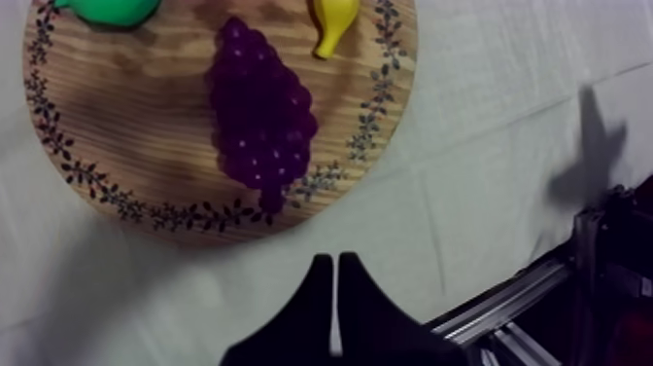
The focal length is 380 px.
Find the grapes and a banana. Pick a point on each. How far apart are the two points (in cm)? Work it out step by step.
Grapes: at (260, 122), depth ≈ 23.0 cm
Banana: at (333, 23), depth ≈ 25.9 cm
Offset across the image ≈ 9.2 cm
Depth offset = 25.9 - 23.0 = 2.9 cm
Distance = √(offset across the image² + depth offset²) = √(9.2² + 2.9²) = 9.6 cm
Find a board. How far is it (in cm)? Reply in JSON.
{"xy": [127, 118], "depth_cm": 25.8}
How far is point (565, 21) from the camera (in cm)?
32.8
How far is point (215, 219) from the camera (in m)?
0.280
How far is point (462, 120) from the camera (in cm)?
31.9
